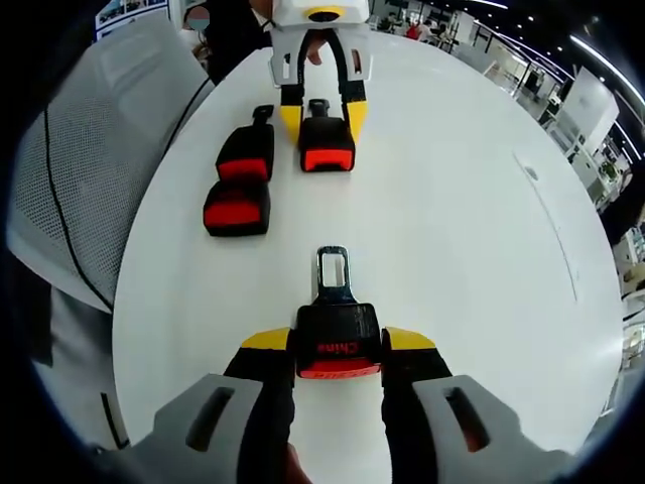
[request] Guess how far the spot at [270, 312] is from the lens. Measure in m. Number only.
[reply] 0.141
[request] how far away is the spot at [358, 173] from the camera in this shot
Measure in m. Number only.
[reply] 0.209
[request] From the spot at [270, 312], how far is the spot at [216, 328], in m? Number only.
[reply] 0.044
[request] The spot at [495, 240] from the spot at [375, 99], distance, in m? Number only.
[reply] 0.287
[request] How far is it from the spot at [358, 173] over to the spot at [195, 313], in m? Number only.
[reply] 0.195
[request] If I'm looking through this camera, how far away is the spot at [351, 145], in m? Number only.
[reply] 0.181
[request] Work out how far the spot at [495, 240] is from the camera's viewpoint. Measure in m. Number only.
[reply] 0.186
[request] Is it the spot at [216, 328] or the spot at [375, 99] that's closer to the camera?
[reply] spot at [216, 328]
